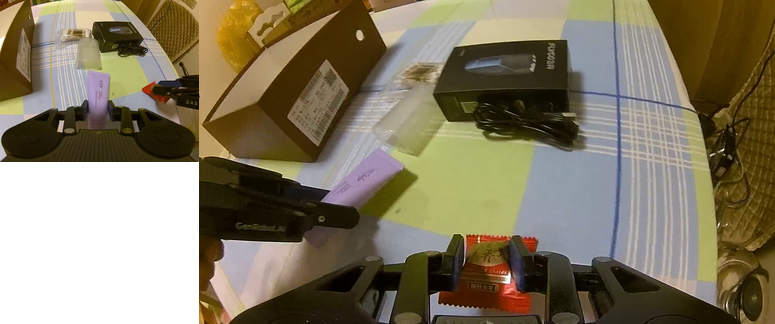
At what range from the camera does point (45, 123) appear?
63 mm

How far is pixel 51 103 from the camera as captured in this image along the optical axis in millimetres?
167

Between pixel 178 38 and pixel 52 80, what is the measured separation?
794mm

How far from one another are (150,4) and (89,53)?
851 millimetres

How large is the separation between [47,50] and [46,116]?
19.0cm

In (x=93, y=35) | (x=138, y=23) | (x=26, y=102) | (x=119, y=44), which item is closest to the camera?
(x=26, y=102)

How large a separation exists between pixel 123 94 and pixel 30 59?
0.23 metres

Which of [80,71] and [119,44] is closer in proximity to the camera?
[80,71]

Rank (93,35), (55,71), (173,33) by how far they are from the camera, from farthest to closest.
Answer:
(173,33), (93,35), (55,71)

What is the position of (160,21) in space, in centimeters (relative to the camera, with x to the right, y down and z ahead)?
(50.4, -48.0, 59.0)

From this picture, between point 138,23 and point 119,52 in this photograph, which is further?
point 138,23

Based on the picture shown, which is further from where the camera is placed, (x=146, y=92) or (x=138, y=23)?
(x=138, y=23)

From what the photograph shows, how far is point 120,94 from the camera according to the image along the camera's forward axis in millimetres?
203

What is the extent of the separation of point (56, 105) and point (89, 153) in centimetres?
14.6

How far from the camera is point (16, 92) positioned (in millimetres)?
136

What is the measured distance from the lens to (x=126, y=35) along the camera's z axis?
0.23 metres

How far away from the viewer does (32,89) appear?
169mm

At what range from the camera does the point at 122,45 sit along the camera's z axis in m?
0.24

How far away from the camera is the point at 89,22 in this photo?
0.945 ft

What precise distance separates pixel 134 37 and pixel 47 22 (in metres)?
0.28

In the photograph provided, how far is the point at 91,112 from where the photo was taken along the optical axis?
0.13 metres

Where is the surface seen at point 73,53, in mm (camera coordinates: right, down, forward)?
(-62, -65, 225)

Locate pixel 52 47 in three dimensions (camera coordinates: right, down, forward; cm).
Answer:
(-12.0, -8.3, 22.1)
